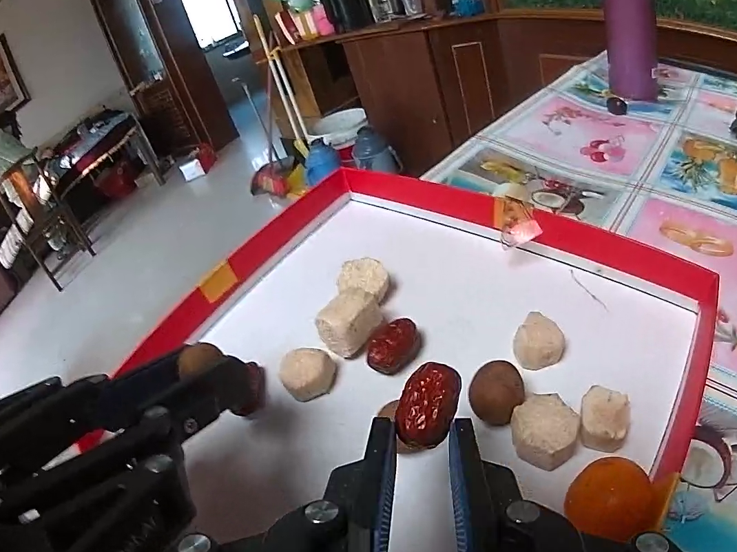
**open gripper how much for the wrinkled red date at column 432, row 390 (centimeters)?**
about 1.7 cm

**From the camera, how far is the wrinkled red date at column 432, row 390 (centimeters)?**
about 12.1 cm

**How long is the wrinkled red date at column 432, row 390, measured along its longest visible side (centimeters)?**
about 2.6 cm

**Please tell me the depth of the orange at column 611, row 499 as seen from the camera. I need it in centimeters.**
about 12.1 cm

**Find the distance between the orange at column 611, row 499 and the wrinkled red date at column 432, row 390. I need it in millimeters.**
about 71 mm

